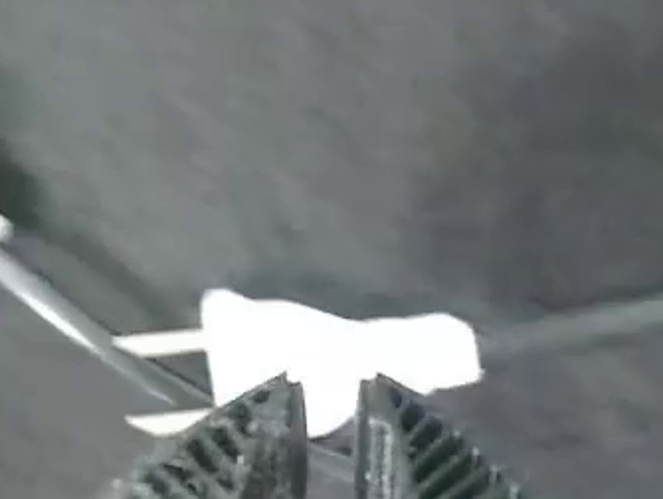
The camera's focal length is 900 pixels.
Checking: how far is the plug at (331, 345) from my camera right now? 14.4cm
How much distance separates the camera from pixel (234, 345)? 14.8cm
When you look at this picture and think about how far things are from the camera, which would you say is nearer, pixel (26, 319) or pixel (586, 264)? pixel (586, 264)
